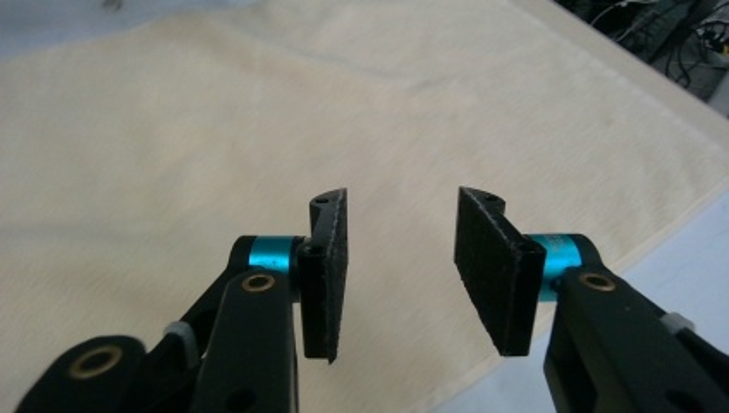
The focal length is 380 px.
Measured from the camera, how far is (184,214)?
21.5cm

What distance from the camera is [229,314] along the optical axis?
0.06 meters

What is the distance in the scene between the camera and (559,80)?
30.4cm

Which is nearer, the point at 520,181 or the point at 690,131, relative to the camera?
the point at 520,181

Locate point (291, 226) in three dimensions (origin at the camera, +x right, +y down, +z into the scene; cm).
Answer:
(-4.2, 1.2, 21.5)

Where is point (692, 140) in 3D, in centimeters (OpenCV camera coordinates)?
(24.3, -4.9, 27.5)

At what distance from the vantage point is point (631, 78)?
1.031ft

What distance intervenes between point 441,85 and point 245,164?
6.33 inches

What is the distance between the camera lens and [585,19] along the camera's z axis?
1366 mm

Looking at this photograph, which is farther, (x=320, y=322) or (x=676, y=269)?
(x=676, y=269)

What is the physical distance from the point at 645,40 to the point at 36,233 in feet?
5.89

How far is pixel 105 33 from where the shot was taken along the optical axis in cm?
30.2

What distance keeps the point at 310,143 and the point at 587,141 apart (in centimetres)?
19.7

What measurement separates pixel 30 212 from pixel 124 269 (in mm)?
71

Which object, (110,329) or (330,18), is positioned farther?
(330,18)

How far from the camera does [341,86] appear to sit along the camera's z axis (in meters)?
0.28

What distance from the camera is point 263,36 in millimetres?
312

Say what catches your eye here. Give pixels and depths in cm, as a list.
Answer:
- towel (260, 140): 24.9 cm
